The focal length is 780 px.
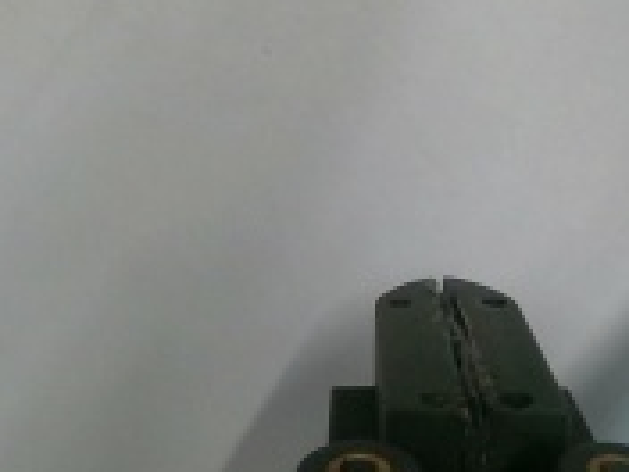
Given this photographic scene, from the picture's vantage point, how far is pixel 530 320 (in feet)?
0.382

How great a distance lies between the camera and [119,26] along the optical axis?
143 millimetres

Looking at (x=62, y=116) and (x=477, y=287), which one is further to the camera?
(x=62, y=116)

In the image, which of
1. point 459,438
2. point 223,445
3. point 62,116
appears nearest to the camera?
point 459,438

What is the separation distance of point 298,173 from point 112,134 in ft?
0.106

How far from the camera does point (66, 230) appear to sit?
128 mm

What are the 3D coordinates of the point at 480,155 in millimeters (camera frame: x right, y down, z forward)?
(28, -13, 128)

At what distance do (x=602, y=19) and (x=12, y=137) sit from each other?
4.07 inches

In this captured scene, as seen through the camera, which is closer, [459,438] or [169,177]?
[459,438]

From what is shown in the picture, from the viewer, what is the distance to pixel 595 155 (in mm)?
126

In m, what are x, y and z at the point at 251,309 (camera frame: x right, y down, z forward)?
(-0.009, 0.011, 0.120)

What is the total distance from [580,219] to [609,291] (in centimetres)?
1.3

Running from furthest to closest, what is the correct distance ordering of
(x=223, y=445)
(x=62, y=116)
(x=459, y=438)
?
(x=62, y=116) > (x=223, y=445) > (x=459, y=438)

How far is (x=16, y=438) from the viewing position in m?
0.115

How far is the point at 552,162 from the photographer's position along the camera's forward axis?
0.126m

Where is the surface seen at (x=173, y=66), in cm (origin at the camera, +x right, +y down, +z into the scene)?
(-2.4, -2.9, 13.9)

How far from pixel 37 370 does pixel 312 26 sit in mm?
73

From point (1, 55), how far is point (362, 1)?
0.064 m

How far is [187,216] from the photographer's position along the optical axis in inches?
5.01

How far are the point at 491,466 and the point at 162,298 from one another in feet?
0.222

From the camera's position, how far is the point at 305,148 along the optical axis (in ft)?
0.428

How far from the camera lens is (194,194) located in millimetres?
129
